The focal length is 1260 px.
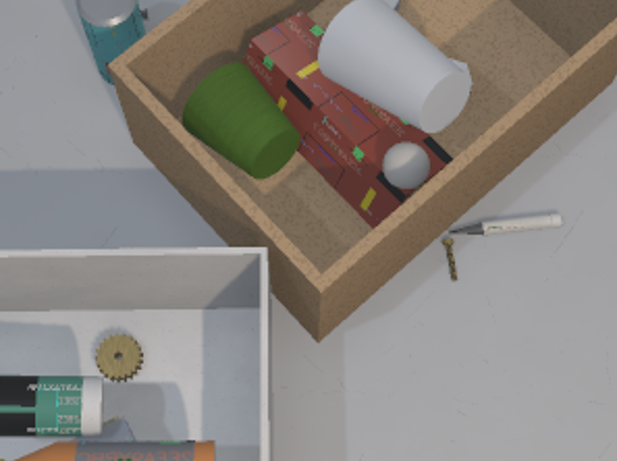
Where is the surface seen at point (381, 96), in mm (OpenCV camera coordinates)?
(61, -112, 1052)

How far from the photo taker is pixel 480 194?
1.154 m

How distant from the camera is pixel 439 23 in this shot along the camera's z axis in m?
1.228

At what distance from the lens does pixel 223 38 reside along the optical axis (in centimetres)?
113.0

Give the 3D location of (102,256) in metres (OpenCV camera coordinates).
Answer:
(-0.160, 0.020, 0.980)

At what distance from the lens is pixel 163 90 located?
3.678 feet

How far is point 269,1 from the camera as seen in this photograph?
1.140m

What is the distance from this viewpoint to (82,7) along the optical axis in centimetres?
108.6

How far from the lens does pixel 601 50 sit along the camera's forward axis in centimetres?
104.7

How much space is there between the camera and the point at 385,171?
1065 millimetres

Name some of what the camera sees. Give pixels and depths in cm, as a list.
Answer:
- box (335, 119): 110.3 cm
- marker (512, 225): 115.5 cm
